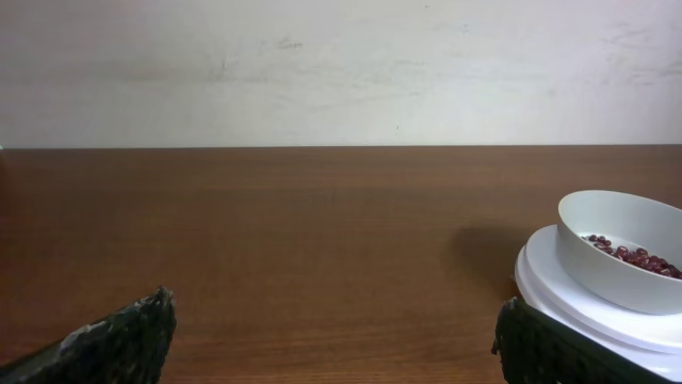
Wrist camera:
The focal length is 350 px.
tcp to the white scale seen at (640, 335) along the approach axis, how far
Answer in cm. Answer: About 10.9 cm, forward only.
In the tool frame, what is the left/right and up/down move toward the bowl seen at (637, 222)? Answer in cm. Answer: Move the gripper 27.6 cm right and 9.3 cm down.
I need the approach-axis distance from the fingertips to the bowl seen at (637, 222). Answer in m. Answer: 0.204 m forward.
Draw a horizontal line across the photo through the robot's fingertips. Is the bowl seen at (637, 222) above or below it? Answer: In the photo, the bowl seen at (637, 222) is above the robot's fingertips.
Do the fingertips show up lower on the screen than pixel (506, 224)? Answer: Yes.
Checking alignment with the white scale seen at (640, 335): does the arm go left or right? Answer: I'm going with right.
